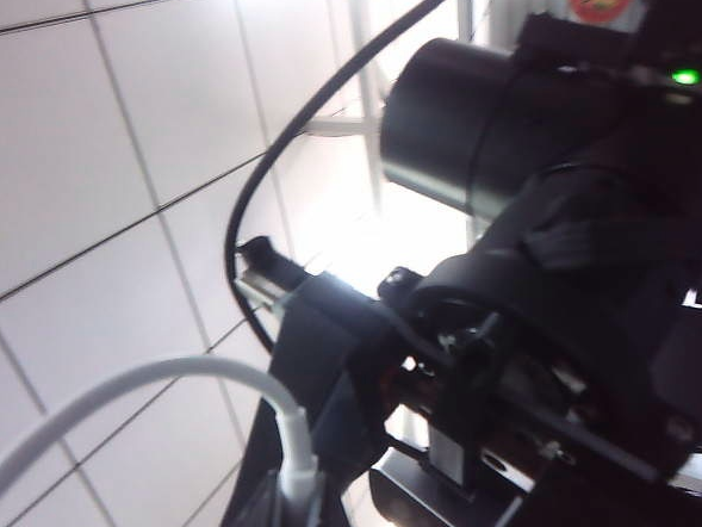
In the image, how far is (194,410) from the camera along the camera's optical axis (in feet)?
5.36

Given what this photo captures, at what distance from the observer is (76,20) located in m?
1.10

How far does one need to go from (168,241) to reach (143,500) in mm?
756

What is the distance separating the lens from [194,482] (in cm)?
170.6

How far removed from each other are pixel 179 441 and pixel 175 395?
0.16 metres

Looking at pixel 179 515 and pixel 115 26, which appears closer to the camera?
pixel 115 26

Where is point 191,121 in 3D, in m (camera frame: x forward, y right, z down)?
(1.387, -0.406, -0.362)

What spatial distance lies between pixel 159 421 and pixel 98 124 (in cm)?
82.2

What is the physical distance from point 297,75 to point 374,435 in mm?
1684

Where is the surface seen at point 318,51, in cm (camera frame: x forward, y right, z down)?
(173.2, -10.2, -67.2)

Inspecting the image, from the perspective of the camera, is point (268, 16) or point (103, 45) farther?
point (268, 16)

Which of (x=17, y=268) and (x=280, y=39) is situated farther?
(x=280, y=39)

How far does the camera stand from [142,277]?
4.506 feet

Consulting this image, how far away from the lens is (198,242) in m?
1.50

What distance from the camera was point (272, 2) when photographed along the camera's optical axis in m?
1.53

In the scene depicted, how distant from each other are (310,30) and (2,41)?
921 mm

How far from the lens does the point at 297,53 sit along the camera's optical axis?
1655 mm

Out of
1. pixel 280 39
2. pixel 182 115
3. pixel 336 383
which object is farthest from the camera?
pixel 280 39

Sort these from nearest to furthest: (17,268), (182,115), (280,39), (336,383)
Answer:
(336,383) → (17,268) → (182,115) → (280,39)

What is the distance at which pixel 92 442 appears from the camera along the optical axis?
4.508ft

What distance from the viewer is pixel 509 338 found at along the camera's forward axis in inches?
4.06

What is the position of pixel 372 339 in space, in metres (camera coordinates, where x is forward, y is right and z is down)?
(0.116, 0.005, 0.016)

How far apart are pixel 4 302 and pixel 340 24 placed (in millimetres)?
1276
